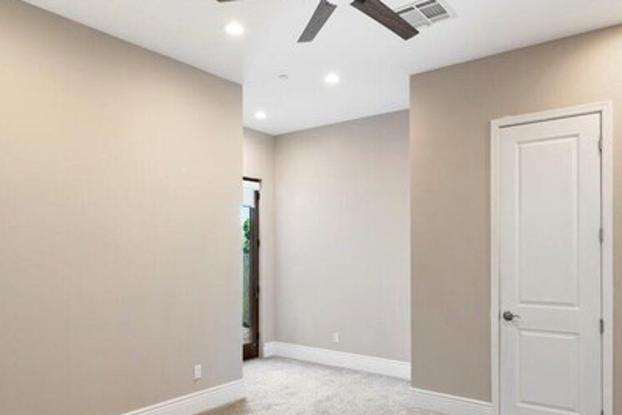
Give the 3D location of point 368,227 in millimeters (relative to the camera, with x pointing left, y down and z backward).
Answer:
(-689, 241, -5789)

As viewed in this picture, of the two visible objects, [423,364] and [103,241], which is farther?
[423,364]

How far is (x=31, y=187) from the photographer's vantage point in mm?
3193

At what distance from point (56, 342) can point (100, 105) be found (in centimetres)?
171

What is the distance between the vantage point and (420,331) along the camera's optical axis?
428cm

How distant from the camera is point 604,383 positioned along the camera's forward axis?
3.36 meters

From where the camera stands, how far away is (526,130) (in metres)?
3.82

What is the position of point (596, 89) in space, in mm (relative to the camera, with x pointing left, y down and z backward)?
(-2054, -841, -3539)

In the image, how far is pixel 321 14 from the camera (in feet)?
8.30

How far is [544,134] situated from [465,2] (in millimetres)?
1225

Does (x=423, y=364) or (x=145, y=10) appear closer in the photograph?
(x=145, y=10)

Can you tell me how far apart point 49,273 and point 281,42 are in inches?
92.6

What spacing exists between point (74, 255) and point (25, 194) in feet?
1.67

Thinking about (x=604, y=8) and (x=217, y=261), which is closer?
(x=604, y=8)

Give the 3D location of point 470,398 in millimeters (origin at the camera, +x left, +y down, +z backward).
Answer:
(-1320, 1589, -3942)

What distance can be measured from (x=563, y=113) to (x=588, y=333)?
1.62 meters

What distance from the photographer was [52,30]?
3368 millimetres

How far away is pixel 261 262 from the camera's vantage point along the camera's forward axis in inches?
254

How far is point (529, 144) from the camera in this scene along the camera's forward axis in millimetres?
3800

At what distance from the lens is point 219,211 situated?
4489mm

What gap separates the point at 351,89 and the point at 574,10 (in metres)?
2.12
